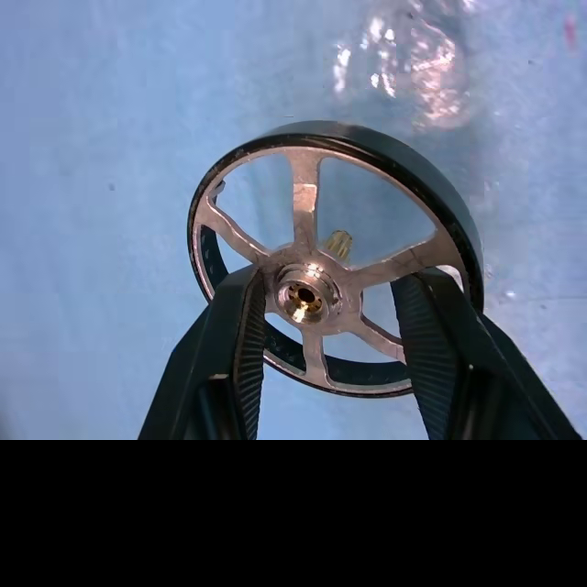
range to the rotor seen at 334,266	9.4 centimetres
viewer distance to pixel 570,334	16.4 centimetres
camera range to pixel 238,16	17.8 centimetres
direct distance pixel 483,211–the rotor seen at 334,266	10.0 centimetres
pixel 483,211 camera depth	15.9 centimetres
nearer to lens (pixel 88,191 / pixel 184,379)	pixel 184,379
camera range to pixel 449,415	6.7 centimetres
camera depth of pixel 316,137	8.1 centimetres
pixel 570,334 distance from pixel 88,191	29.9 centimetres
